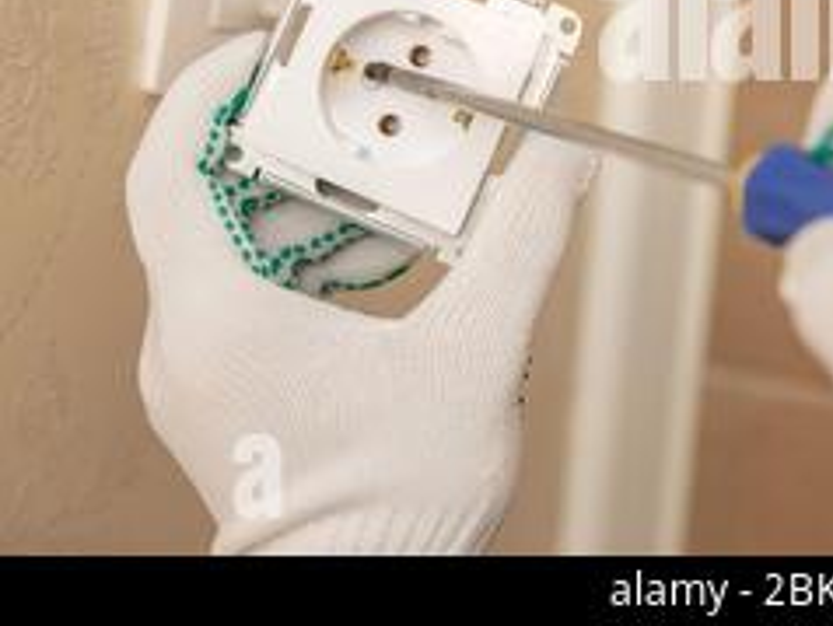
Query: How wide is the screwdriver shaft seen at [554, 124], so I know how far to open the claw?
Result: 0.2 inches.
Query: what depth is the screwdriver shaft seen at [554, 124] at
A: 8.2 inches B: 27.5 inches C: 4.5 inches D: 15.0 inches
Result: B
